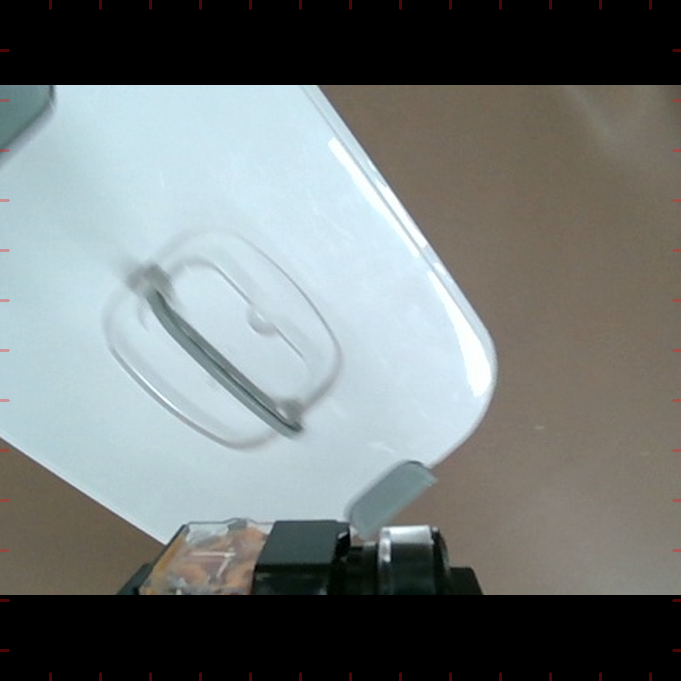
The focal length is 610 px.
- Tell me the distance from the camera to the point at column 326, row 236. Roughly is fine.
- 0.32 meters
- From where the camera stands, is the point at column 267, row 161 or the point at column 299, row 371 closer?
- the point at column 267, row 161
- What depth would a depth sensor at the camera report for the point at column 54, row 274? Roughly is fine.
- 0.29 meters
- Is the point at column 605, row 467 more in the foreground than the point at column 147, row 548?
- nope
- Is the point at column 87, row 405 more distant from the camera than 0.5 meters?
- nope
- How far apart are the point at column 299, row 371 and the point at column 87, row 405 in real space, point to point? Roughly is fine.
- 0.12 meters
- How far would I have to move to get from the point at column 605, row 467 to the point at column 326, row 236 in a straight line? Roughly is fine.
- 0.52 meters
